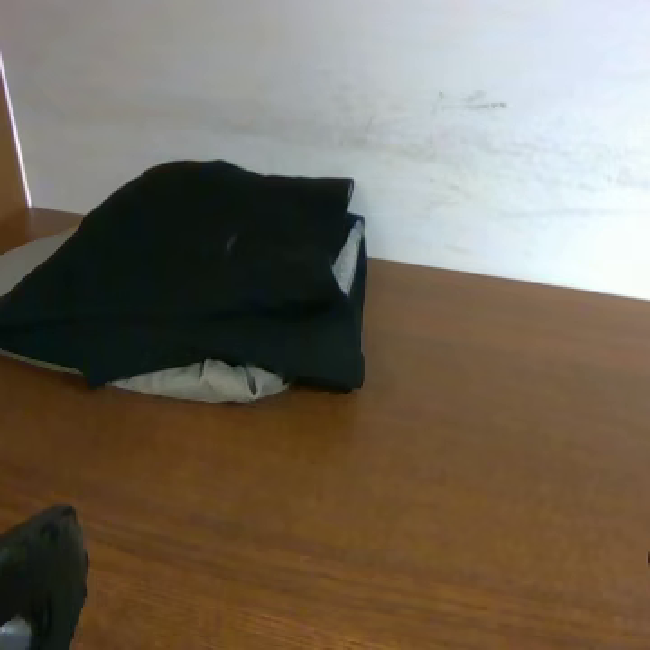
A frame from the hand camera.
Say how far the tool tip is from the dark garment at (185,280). 391 millimeters
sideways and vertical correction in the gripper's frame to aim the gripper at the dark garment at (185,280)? left by 146 millimeters, down by 95 millimeters
